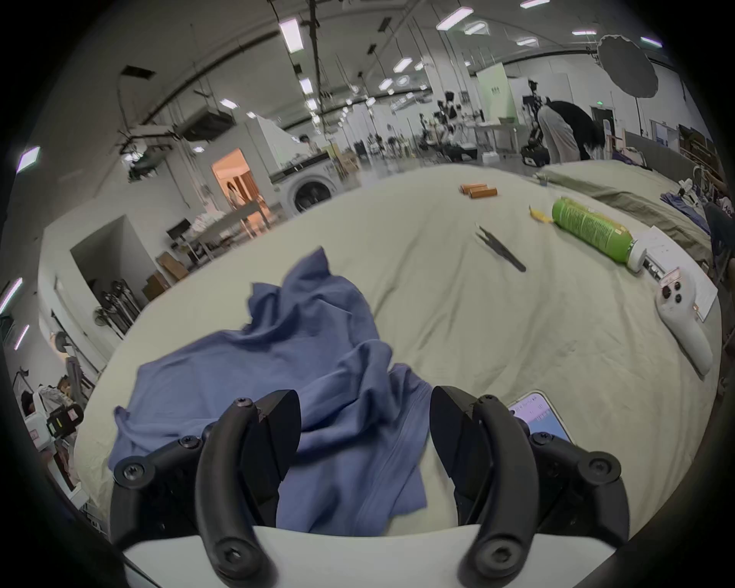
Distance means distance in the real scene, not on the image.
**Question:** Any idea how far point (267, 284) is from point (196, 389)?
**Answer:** about 20.7 centimetres

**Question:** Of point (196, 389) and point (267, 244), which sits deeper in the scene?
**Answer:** point (267, 244)

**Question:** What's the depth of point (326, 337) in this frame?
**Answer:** about 23.7 centimetres

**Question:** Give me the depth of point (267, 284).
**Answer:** about 32.6 centimetres

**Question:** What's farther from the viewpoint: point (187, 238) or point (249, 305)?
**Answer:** point (187, 238)

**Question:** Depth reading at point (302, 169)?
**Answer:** about 166.7 centimetres

